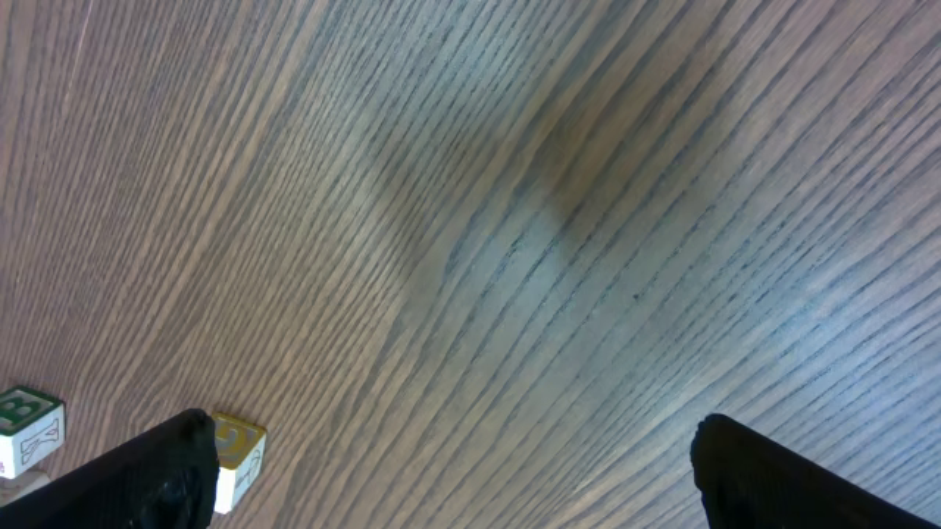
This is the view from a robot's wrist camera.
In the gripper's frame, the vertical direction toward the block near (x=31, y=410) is down.
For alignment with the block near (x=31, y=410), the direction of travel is left.
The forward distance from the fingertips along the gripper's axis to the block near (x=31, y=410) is 5 inches.
